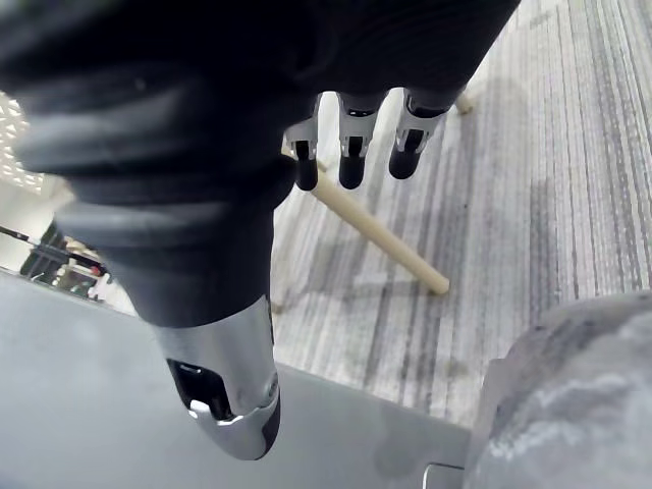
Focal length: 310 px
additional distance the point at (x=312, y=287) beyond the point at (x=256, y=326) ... 63cm.
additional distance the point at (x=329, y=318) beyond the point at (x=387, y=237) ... 21cm.
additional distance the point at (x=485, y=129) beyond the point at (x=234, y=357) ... 45cm.
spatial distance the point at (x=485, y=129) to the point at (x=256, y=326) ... 58cm.
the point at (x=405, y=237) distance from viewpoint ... 54cm.
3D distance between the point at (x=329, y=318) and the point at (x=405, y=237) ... 21cm.
